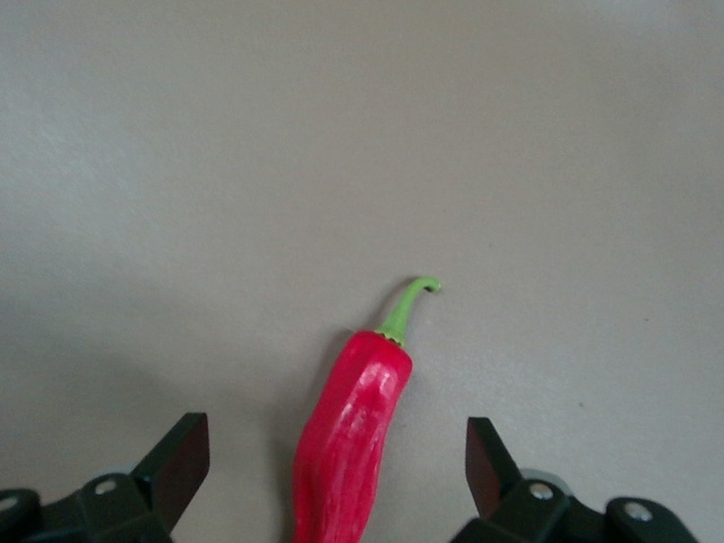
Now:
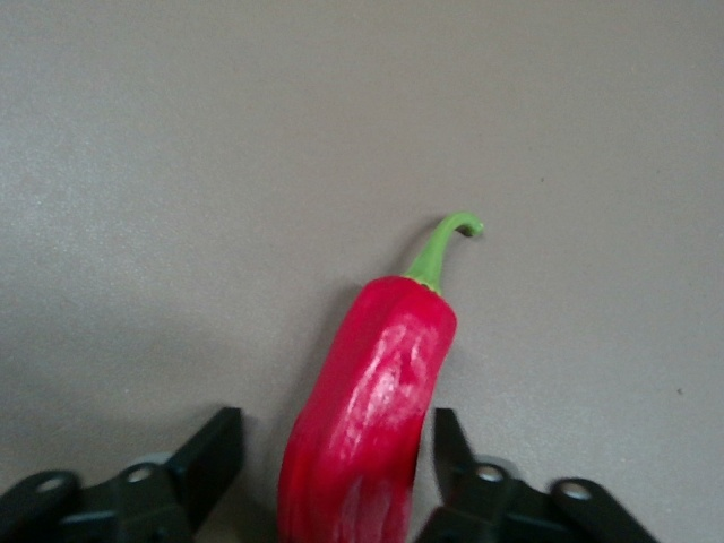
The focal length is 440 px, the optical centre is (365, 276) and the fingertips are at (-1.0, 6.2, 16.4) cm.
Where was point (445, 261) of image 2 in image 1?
[411, 314]
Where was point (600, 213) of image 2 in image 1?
[535, 270]
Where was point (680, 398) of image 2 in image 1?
[581, 409]
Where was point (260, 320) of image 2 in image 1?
[277, 356]
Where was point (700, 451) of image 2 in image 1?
[592, 446]
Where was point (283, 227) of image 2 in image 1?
[293, 287]
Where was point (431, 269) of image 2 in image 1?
[398, 325]
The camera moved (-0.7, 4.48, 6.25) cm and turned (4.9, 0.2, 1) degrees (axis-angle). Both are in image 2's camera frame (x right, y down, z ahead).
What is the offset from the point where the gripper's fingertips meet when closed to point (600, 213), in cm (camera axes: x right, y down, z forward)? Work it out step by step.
Match in image 1: (535, 270)
Lens distortion: small
With the camera's turn undone = (535, 270) rotated by (-4.9, -0.2, -1) degrees = (534, 305)
Parallax in y = 305 − 213 = 92 px
Pixels from centre = 305 − 276 = 29 px
Depth = (focal length × move down − pixels from centre × move ahead) / parallax = (440 × 4.48 − 29 × 6.25) / 92 = (1971.2 − 181.25) / 92 = 1789.95 / 92 = 19.5 cm
Right of the camera = (x − centre x) × depth / focal length = (600 − 365) × 19.5 / 440 = 10.4 cm
Down from the camera = (y − centre y) × depth / focal length = (213 − 276) × 19.5 / 440 = -2.8 cm
Offset = (right, down, depth) − fingertips = (10.4, -2.8, 19.5) − (-1.0, 6.2, 16.4) = (11.4, -9.0, 3.1) cm
If I closed now, would that point be between the fingertips? no
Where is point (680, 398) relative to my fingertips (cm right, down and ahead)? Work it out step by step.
Match in image 1: (581, 409)
Lens distortion: small
With the camera's turn undone = (581, 409) rotated by (-4.9, -0.2, -1) degrees = (588, 447)
Parallax in x = 588 − 680 = -92 px
Pixels from centre = 588 − 365 = 223 px
Depth = (focal length × move right − pixels from centre × move ahead) / parallax = (440 × (-0.7) − 223 × 6.25) / (-92) = (-308 − 1393.75) / (-92) = -1701.75 / (-92) = 18.5 cm
Right of the camera ≈ 13.4 cm
Down from the camera ≈ 5.2 cm
Offset = (right, down, depth) − fingertips = (13.4, 5.2, 18.5) − (-1.0, 6.2, 16.4) = (14.4, -1.0, 2.1) cm
If I closed now, would that point be between the fingertips? no
